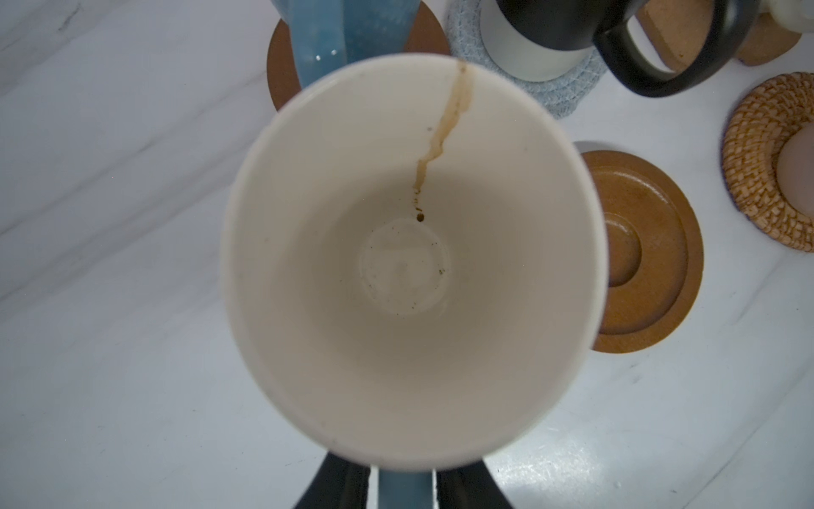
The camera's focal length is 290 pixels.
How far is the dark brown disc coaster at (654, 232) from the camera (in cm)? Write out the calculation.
True size ≈ 10.0 cm
Opposite edges: (640, 158), (650, 345)
Apparent size = √((650 - 640)² + (345 - 158)²) = 187 px
Distance from the camera = focal length · true size / apparent size = 290 · 10.0 / 187 = 15.5 cm
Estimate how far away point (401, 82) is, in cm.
6.5
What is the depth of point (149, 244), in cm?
16.7
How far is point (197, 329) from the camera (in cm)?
16.4
